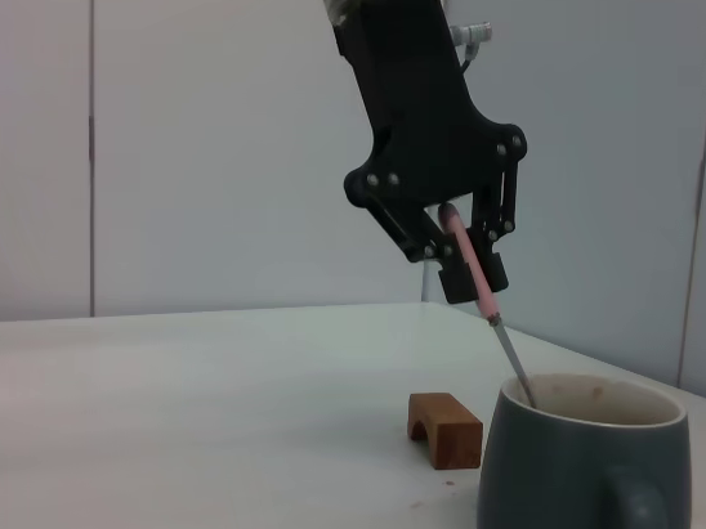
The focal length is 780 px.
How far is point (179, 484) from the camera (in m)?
0.427
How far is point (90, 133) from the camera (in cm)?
80.9
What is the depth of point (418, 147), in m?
0.351
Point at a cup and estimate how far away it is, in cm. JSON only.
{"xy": [586, 482], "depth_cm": 29.4}
